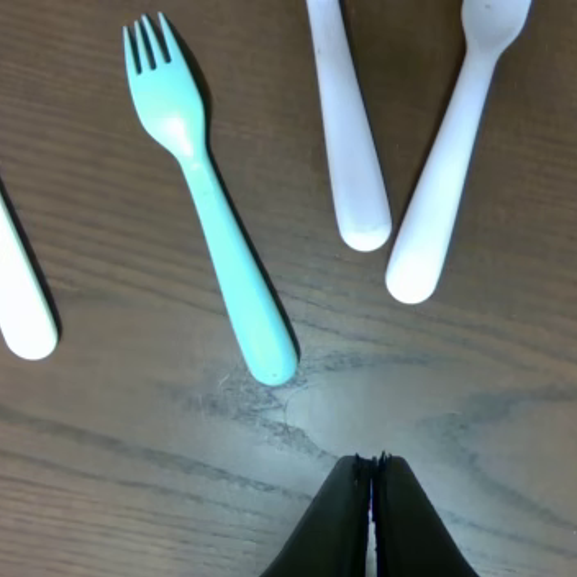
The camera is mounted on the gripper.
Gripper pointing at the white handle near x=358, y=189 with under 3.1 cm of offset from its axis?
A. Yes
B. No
A
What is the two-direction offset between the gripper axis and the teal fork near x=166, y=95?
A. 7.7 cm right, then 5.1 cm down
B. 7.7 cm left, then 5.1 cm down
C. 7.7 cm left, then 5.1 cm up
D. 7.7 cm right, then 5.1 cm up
C
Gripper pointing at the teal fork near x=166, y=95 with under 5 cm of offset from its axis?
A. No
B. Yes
A
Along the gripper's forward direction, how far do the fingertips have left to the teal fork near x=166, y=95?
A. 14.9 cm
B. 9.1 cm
A
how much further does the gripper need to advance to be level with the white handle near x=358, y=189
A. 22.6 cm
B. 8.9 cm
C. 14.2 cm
C
